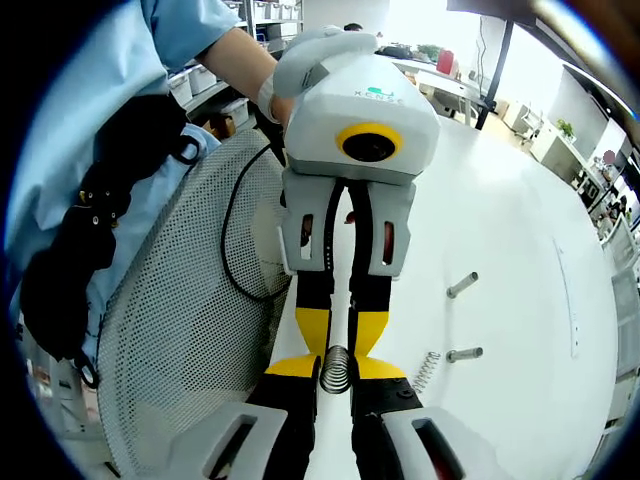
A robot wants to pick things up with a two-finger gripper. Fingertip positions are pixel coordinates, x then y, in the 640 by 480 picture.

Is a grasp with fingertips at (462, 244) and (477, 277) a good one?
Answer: No

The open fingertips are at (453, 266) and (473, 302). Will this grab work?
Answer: Yes

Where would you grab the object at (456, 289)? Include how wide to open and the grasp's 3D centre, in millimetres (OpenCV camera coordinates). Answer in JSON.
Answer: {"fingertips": [[460, 264], [462, 308]], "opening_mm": 59, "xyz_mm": [164, 38, 226]}

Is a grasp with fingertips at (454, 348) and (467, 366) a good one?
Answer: Yes

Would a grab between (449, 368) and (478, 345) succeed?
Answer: Yes

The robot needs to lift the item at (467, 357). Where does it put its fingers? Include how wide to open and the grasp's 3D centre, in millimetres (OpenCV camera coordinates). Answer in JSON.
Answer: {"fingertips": [[452, 341], [475, 365]], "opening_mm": 47, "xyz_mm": [152, 111, 187]}

